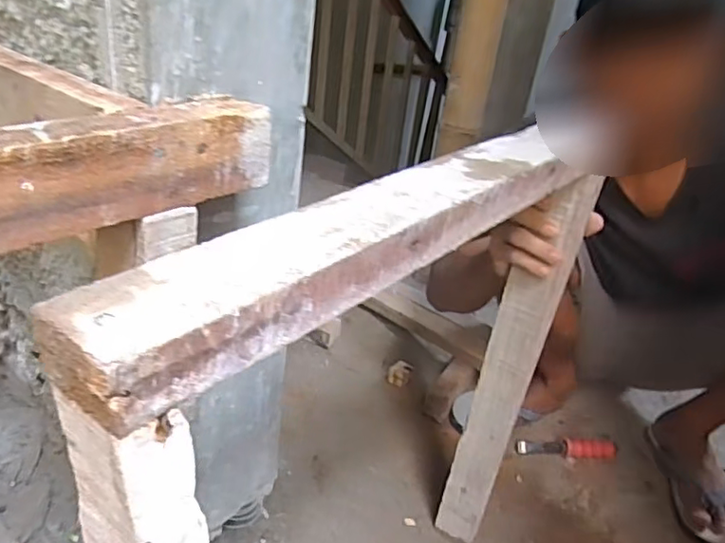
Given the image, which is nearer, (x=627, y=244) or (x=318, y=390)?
(x=627, y=244)

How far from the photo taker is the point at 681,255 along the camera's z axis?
2.898ft

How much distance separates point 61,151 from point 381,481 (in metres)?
0.765

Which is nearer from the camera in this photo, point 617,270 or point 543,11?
point 617,270

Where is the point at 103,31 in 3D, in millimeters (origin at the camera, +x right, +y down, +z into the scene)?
(-176, -163, 405)

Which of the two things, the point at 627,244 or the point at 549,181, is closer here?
the point at 549,181

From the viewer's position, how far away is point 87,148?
1.058ft

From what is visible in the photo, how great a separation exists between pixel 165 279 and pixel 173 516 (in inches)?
3.96

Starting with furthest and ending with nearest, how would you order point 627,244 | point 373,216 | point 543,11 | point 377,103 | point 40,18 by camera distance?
point 377,103 > point 543,11 > point 627,244 > point 40,18 > point 373,216

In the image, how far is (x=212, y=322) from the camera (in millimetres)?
222

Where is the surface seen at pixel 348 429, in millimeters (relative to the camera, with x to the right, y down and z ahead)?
(-24, 274, 1022)

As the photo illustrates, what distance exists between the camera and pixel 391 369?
1.143 metres

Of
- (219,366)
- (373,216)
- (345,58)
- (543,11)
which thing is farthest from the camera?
(345,58)

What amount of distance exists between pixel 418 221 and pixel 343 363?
2.854 feet

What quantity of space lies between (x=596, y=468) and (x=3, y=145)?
101.0 cm

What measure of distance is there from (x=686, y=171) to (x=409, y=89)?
2.142m

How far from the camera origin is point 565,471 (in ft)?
3.322

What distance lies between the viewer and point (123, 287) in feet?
0.766

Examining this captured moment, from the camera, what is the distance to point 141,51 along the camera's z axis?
1.265 feet

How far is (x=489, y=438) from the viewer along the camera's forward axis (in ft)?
2.487

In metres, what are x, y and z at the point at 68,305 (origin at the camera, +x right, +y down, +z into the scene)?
(-0.110, 0.013, 0.217)

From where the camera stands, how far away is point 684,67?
0.789 metres

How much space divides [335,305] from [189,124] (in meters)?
0.163
